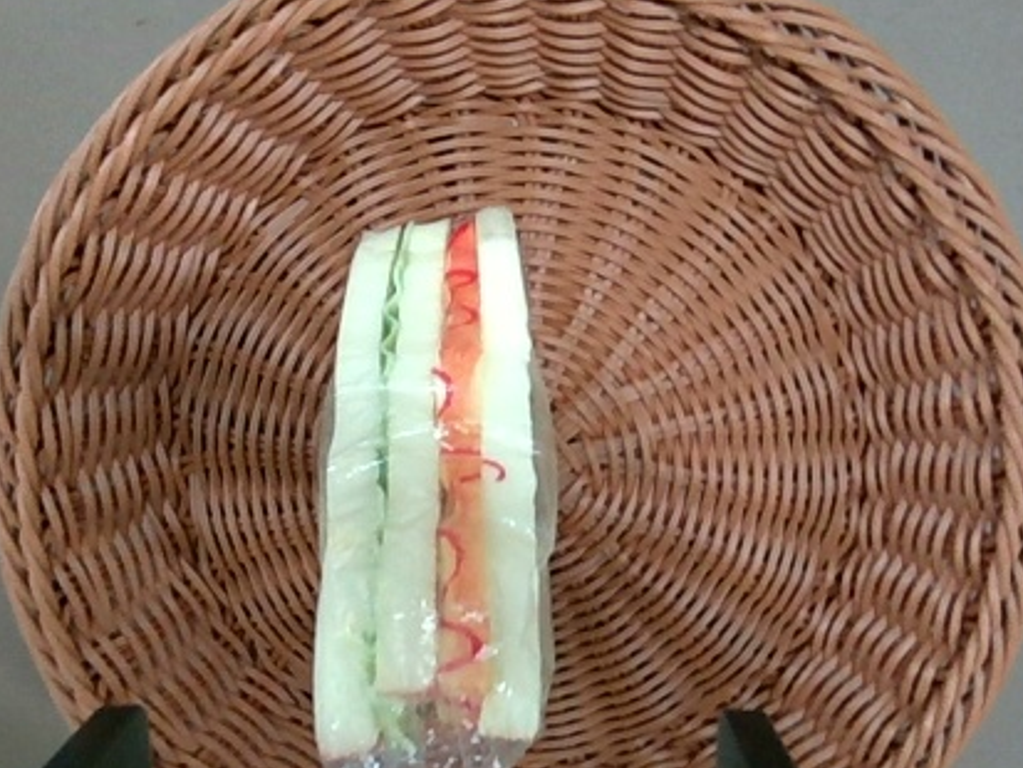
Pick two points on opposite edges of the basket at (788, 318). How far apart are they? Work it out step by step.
Actual size ~ 29.0 cm
Opposite edges: (67, 714), (972, 161)
Size in the image = sqrt((972 - 67)**2 + (714 - 161)**2) = 1061 px
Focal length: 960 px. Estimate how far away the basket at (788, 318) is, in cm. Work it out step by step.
Distance = focal length * actual size / size in the image = 960 * 29.0 / 1061 = 26.2 cm
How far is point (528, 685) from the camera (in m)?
0.199
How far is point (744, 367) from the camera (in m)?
0.292
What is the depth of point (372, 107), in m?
0.283
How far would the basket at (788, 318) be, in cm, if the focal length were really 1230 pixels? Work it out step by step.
Distance = focal length * actual size / size in the image = 1230 * 29.0 / 1061 = 33.6 cm
